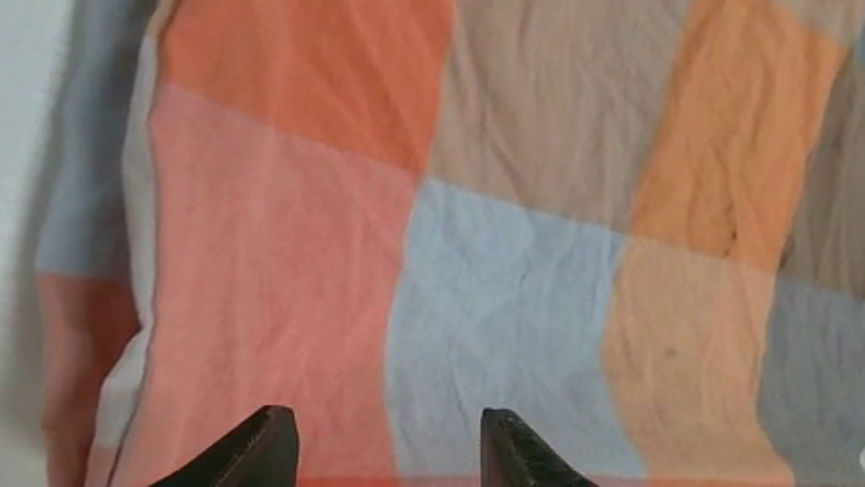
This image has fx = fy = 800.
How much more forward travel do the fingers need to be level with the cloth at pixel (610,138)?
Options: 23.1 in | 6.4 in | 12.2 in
6.4 in
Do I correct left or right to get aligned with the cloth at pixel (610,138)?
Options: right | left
right
